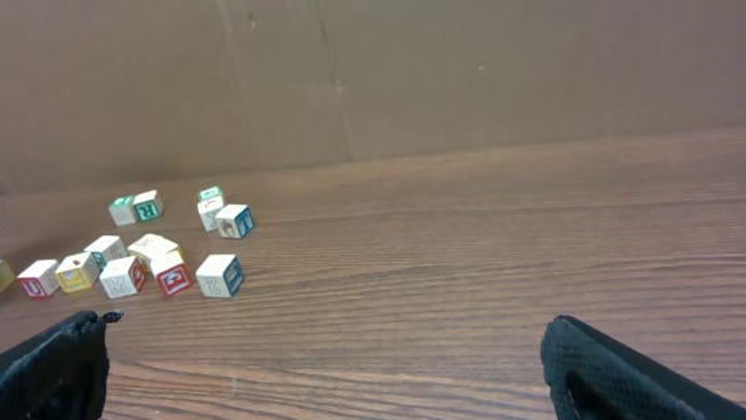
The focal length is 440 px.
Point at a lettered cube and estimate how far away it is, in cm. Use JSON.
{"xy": [38, 280], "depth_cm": 47.7}
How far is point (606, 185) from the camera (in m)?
0.458
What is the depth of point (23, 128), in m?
0.815
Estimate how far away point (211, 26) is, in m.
0.619
